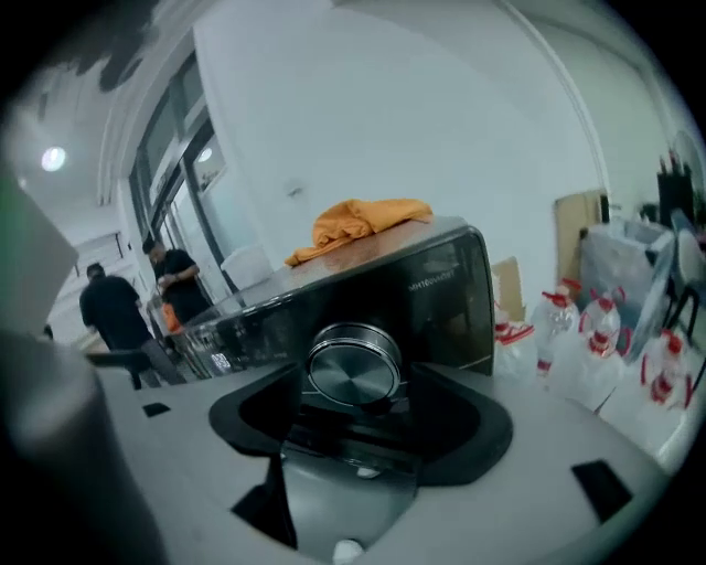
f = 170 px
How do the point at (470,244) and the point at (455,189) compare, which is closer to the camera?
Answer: point at (470,244)
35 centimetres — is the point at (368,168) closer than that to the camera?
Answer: no
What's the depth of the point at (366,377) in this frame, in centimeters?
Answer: 9.9
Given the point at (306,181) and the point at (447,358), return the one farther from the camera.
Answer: point at (306,181)
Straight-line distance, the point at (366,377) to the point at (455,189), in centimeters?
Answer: 88.1
